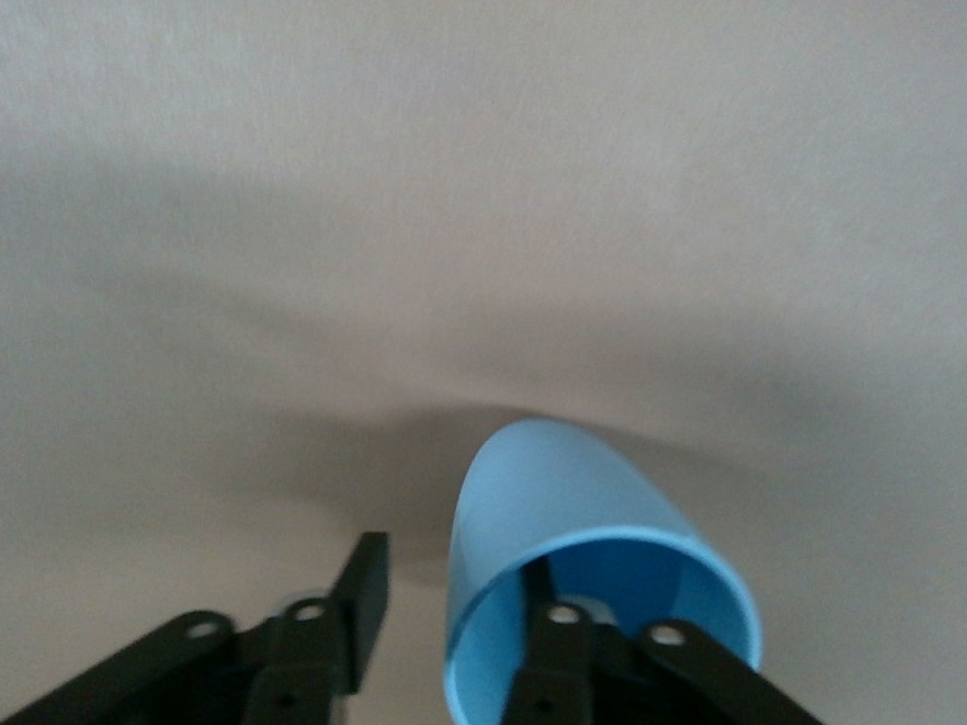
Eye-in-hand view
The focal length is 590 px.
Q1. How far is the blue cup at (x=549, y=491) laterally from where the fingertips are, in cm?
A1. 2.7 centimetres to the right

